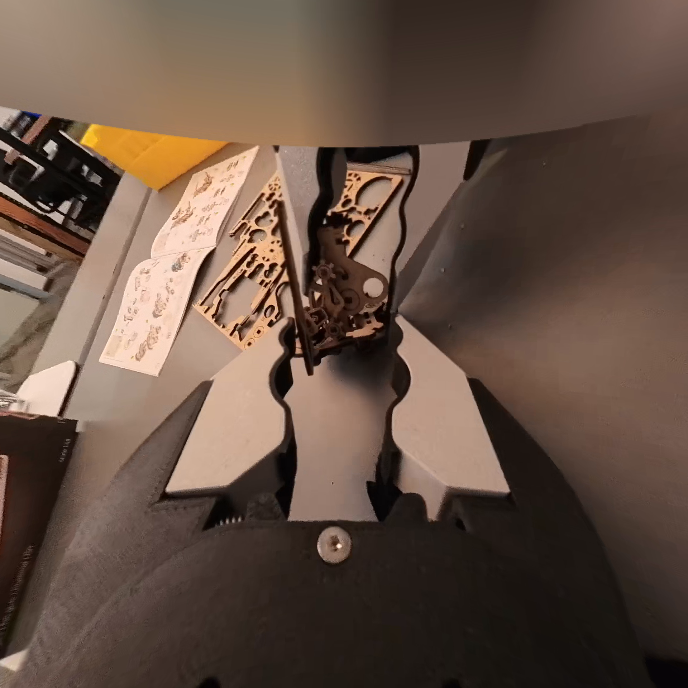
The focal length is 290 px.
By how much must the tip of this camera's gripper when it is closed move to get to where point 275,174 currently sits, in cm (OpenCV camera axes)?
(-7.3, -16.8, 15.9)

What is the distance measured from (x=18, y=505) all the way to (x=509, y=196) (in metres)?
0.464

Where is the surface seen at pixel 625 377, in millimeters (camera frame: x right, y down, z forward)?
(117, 14, 119)

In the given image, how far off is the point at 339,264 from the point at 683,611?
0.567 feet

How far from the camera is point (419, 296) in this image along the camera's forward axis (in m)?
0.179

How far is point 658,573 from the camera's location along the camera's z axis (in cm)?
9.7

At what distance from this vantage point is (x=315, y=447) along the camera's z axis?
174 millimetres

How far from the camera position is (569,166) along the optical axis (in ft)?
0.541

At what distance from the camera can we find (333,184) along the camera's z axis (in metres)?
0.157

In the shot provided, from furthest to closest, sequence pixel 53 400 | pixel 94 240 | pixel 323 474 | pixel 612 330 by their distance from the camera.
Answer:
pixel 94 240, pixel 53 400, pixel 323 474, pixel 612 330

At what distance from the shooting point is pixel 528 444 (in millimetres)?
72

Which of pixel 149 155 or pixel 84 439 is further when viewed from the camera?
pixel 149 155

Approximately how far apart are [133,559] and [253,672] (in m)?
0.030

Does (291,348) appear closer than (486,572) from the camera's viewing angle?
No

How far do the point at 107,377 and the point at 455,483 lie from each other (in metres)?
0.395

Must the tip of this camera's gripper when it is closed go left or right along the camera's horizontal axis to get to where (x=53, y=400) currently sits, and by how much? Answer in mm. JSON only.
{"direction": "left", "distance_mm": 365}

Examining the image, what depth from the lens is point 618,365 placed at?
0.122 m

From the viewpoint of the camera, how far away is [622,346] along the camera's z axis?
0.124 m

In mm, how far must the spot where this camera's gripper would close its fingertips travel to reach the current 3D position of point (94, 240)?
663

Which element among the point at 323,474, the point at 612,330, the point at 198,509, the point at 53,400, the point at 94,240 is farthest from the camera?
the point at 94,240

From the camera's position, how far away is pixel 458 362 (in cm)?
15.3

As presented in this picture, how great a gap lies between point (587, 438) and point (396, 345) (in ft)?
0.285

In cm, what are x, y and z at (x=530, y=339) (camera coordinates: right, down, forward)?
(9.1, -0.2, 14.1)

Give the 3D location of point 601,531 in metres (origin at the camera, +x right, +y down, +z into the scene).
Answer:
(0.095, 0.069, 0.107)

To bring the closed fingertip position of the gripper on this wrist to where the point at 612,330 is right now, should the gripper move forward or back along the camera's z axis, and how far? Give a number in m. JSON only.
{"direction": "back", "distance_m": 0.025}

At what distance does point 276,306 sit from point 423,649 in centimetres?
21.5

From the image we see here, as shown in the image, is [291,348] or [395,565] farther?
[291,348]
